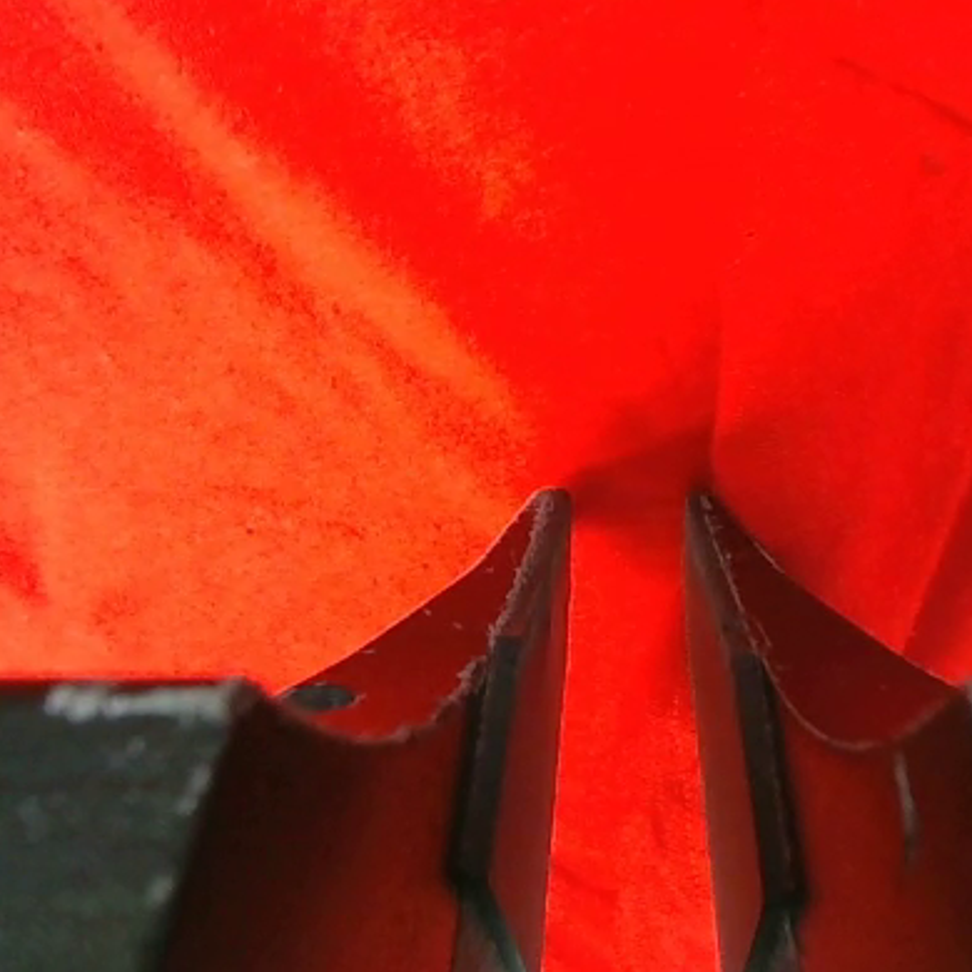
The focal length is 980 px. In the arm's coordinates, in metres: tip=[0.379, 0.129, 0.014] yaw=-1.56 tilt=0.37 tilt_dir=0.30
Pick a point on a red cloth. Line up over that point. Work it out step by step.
Red cloth: at (340, 165)
Going straight down, the gripper lands at: (628, 493)
Offset right in the image ≈ -0.038 m
Offset up in the image ≈ 0.051 m
Image right, in the arm's axes = (cos(yaw), sin(yaw)) = (cos(-1.56), sin(-1.56)) = (0.011, -1.000)
Image up, in the arm's axes = (-sin(yaw), cos(yaw)) = (1.000, 0.011)
Move = offset right × image right + offset up × image up = -0.038 × (0.011, -1.000) + 0.051 × (1.000, 0.011) = (0.051, 0.039) m
New position = tip + move = (0.379, 0.129) + (0.051, 0.039) = (0.430, 0.168) m
Distance to move = √(0.051² + 0.039²) = 0.064 m
Lined up already (within 0.02 m)? 0.064 ≥ 0.02, so no
